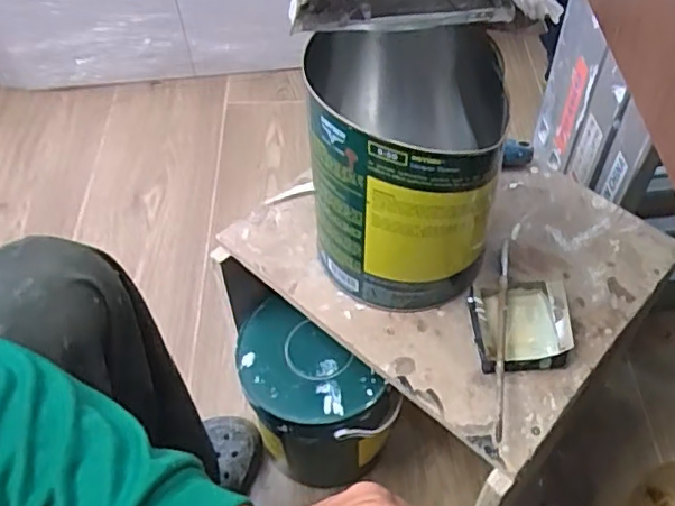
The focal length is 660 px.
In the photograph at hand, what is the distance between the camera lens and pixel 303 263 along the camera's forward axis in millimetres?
629

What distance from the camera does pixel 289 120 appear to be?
1175 mm

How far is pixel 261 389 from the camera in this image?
67.7cm

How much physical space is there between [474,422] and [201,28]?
906 mm

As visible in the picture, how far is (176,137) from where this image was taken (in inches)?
45.66

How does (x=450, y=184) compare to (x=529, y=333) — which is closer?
(x=450, y=184)

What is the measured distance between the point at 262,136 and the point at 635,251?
710 mm

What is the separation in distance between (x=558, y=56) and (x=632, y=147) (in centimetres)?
21.8

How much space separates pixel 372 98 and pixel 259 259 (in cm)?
18.1

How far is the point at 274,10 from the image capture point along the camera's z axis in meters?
1.163

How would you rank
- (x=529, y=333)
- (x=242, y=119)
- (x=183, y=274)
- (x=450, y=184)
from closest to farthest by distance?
(x=450, y=184), (x=529, y=333), (x=183, y=274), (x=242, y=119)

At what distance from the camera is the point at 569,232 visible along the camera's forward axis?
2.078ft

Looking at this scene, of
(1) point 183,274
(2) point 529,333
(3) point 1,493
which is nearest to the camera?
(3) point 1,493

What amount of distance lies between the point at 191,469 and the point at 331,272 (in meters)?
0.272

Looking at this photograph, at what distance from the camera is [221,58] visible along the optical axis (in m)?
1.196

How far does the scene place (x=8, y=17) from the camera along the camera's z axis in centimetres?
108.7

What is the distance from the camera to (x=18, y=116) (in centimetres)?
118.0

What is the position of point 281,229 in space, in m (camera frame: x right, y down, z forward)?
(-0.052, -0.023, 0.647)

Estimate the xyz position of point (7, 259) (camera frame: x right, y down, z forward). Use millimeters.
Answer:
(-198, 3, 428)

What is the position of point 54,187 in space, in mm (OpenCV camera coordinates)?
(-428, -101, 1065)

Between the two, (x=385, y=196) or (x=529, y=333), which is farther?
(x=529, y=333)

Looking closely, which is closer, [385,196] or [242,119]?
[385,196]

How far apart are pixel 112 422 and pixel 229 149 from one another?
32.62 inches
